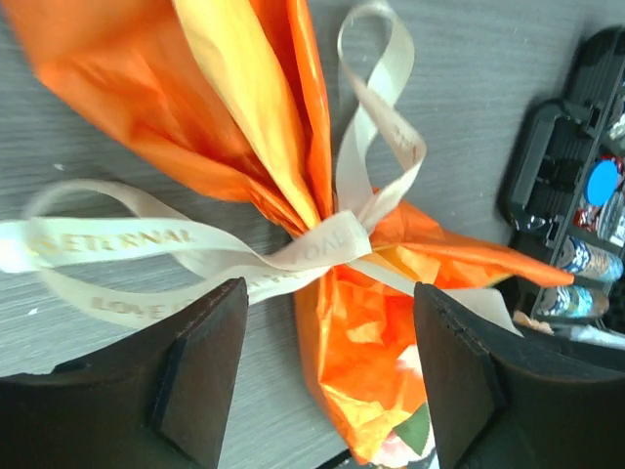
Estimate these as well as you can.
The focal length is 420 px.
- Looking at the picture, is the orange paper @ x=133, y=46 down or up from the limp cream ribbon @ x=29, y=244? Just say which.
= up
- Imagine someone sliding the orange paper @ x=133, y=46 over to the limp cream ribbon @ x=29, y=244. Right or left, in the image?
= left
- Does a forward translation of 6cm leave the gripper's fingertips short of the point level with the limp cream ribbon @ x=29, y=244? True or false?
= False
